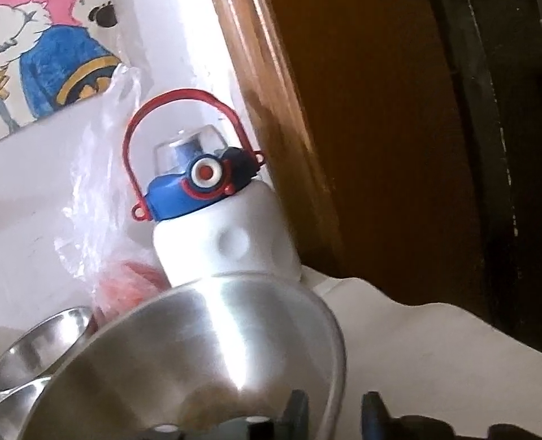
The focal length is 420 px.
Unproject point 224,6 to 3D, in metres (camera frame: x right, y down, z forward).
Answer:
(-0.050, -0.205, 0.360)

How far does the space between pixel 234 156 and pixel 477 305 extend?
38.9 cm

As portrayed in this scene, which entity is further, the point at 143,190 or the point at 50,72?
the point at 50,72

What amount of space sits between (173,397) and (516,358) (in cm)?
18.4

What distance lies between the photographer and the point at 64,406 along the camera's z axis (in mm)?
173

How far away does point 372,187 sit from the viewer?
0.396 meters

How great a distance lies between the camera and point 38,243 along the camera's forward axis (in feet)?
1.264

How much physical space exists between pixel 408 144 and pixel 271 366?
1.005 ft

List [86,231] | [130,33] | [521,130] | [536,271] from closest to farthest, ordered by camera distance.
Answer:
[86,231], [130,33], [521,130], [536,271]

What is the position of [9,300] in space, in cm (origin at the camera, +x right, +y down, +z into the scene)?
(-27.7, 6.8, 37.0)

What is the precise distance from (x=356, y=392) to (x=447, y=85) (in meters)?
0.376

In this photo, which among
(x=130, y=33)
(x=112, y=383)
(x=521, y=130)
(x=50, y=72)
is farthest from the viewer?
(x=521, y=130)

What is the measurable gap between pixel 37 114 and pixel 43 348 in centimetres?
23.2

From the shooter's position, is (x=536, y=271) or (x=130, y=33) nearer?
(x=130, y=33)

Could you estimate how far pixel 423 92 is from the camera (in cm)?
42.1

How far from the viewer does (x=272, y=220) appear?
13.28 inches

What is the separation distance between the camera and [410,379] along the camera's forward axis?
202mm

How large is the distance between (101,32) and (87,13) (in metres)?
0.030

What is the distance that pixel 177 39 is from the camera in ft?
1.442

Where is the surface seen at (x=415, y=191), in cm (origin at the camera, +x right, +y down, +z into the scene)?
(15.1, -3.3, 42.5)

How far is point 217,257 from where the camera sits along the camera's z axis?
0.317 metres

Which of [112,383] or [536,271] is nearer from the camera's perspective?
[112,383]

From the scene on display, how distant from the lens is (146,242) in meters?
0.349
